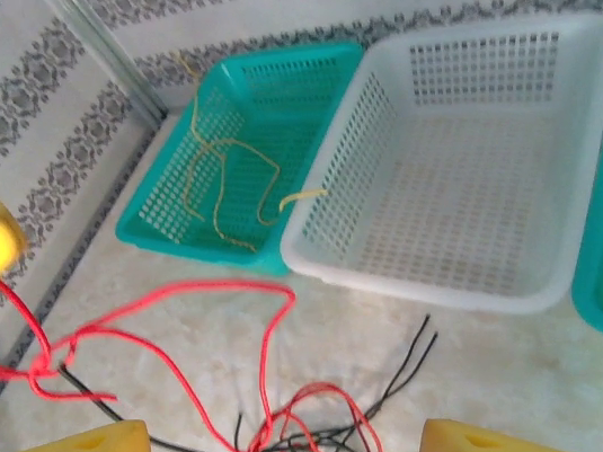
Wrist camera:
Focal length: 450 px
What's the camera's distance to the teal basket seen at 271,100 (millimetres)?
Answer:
The depth is 718mm.
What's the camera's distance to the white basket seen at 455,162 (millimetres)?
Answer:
The depth is 544mm.
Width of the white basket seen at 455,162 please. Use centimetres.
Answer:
Maybe 27.2cm.
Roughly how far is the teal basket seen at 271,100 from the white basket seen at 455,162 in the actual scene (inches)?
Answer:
Estimated: 12.8in.
